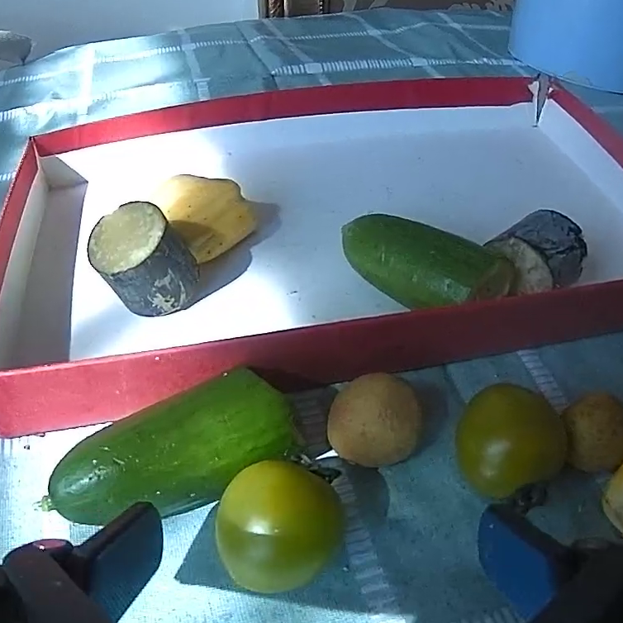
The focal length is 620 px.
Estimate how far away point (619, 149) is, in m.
0.297
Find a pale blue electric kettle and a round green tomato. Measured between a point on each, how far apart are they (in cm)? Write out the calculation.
Pale blue electric kettle: pixel (598, 18), depth ≈ 41.9 cm
Round green tomato: pixel (278, 515), depth ≈ 15.1 cm
Gap in the image plane ≈ 40.7 cm
Depth gap = 41.9 - 15.1 = 26.8 cm
Total distance = sqrt(gap in the image plane^2 + depth gap^2) = sqrt(40.7^2 + 26.8^2) = 48.7 cm
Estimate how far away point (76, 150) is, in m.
0.311
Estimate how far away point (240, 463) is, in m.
0.171
